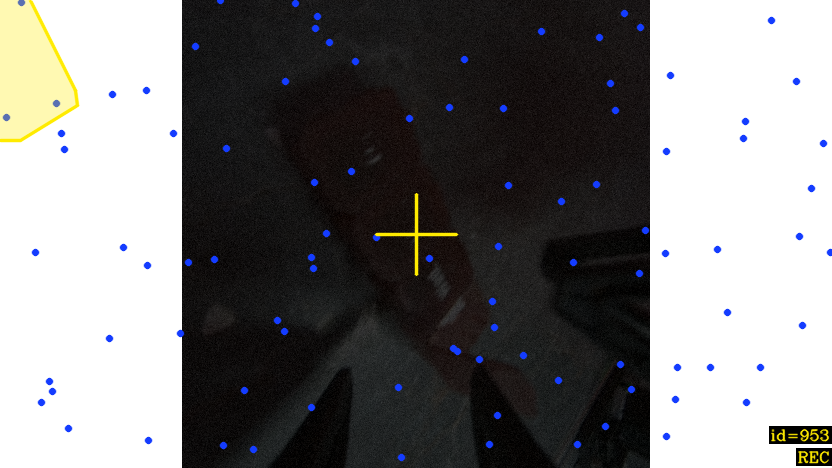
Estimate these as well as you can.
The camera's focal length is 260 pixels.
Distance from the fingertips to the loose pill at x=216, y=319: 67 millimeters.
